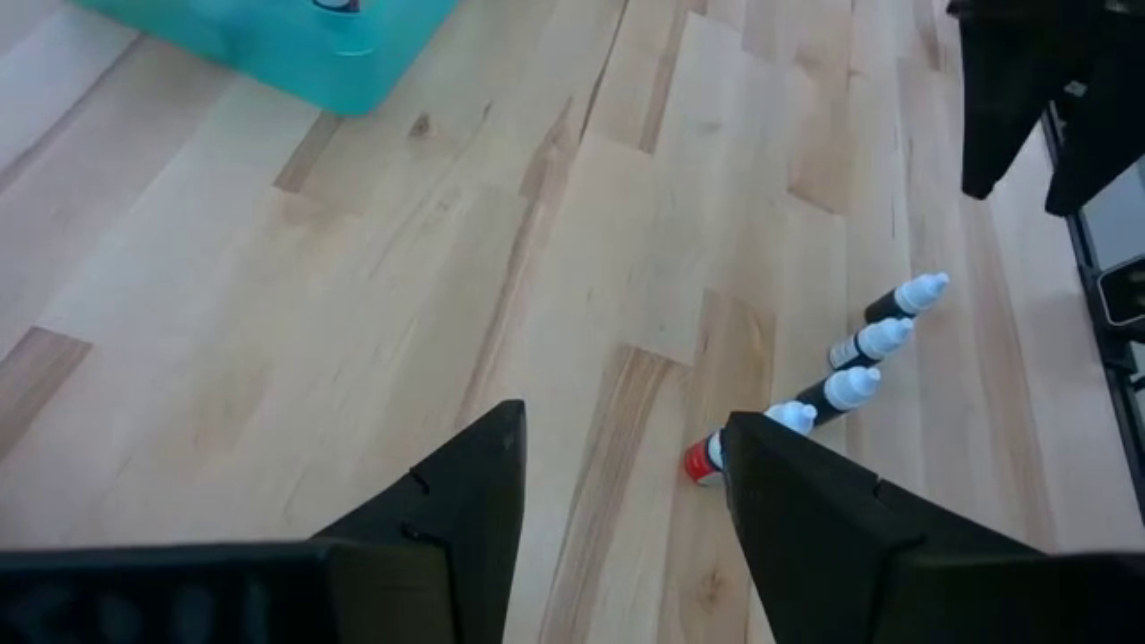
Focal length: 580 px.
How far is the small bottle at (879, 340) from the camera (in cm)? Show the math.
Physical size ≈ 4.5 cm
Edges: (832, 368), (911, 321)
Size in pixels = √((911 − 832)² + (368 − 321)²) = 92 px
Distance from the camera = focal length × physical size / size in pixels = 580 × 4.5 / 92 = 28.4 cm
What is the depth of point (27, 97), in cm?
25.6
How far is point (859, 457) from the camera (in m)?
0.289
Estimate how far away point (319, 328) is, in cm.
24.6
